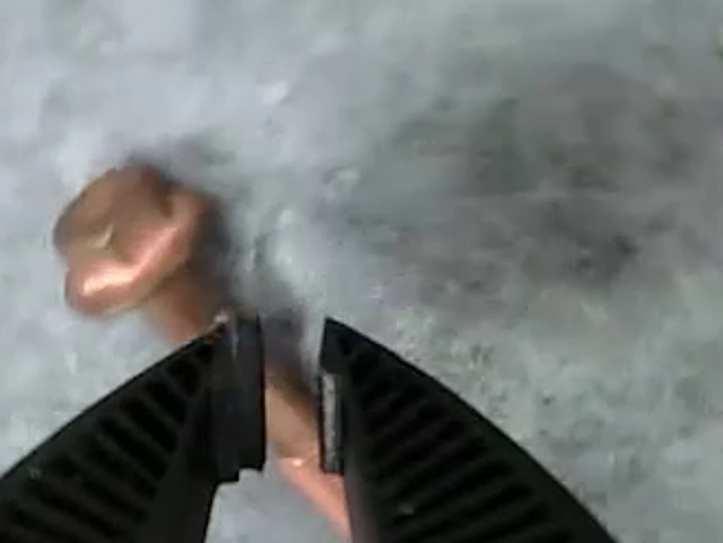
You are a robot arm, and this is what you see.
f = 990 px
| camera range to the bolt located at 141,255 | 12.2 cm. |
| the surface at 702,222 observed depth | 13.0 cm. |
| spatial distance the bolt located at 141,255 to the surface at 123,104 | 1.9 cm. |
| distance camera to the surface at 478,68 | 11.7 cm. |
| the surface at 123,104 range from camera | 12.0 cm. |
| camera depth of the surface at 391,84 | 11.8 cm. |
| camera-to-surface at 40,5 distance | 11.2 cm. |
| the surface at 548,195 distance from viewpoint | 12.8 cm. |
